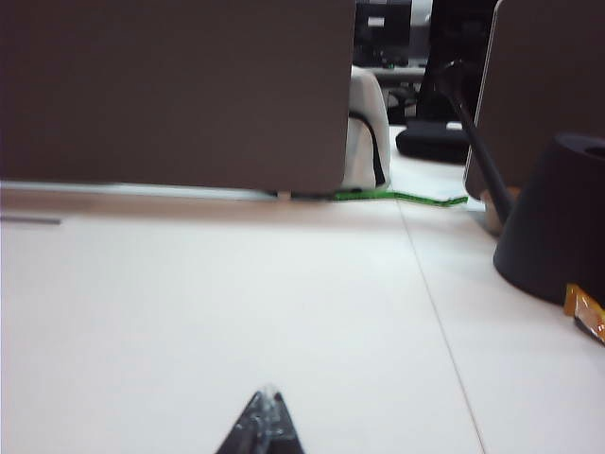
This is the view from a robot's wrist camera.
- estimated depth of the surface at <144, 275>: 50.7 cm.
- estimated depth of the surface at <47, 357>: 38.0 cm.
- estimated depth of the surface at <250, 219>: 66.2 cm.
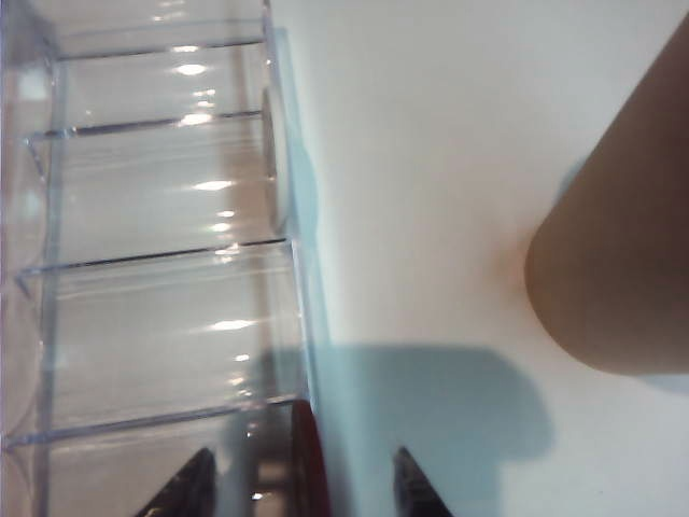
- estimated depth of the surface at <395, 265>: 14.1 cm.
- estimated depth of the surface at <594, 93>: 16.3 cm.
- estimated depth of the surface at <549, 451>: 12.6 cm.
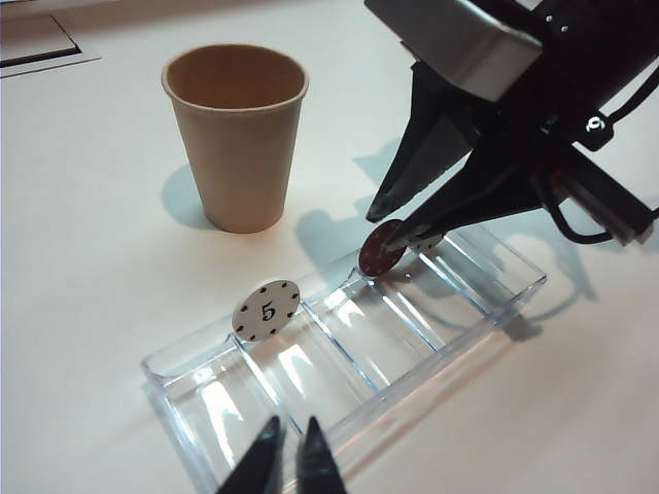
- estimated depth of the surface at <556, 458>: 21.8 cm.
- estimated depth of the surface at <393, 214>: 31.7 cm.
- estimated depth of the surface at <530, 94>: 20.5 cm.
